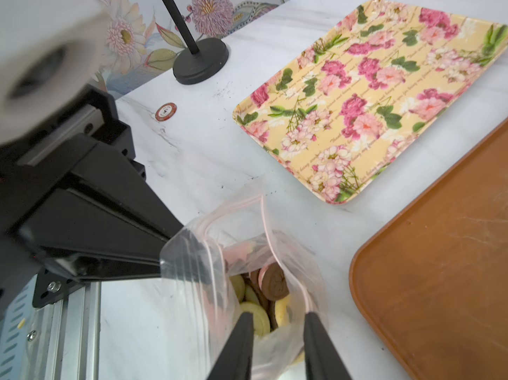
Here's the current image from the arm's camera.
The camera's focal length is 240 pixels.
### Is the yellow floral tray at column 345, row 107 on the left or right of the gripper as seen in the photo?
(A) right
(B) left
(A)

### From what the wrist cam shows, up or down to be dead-on the yellow floral tray at column 345, row 107?
(A) down
(B) up
(B)

### How far ahead along the tool axis is the yellow floral tray at column 345, row 107 from the TCP?
(A) 3.9 centimeters
(B) 7.2 centimeters
(C) 24.6 centimeters
(D) 13.3 centimeters
(C)

